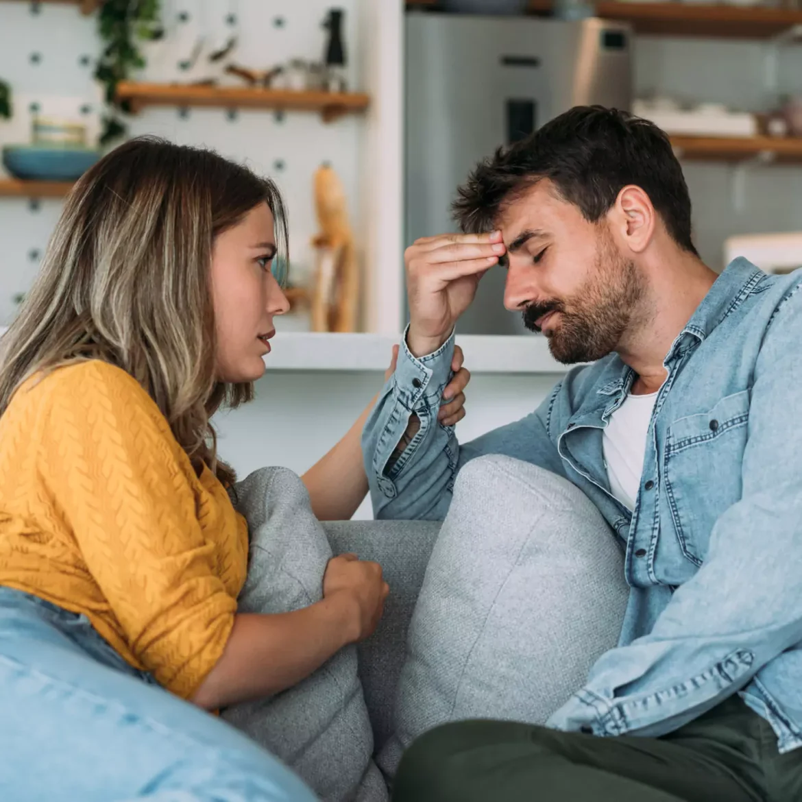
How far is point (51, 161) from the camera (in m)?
3.47
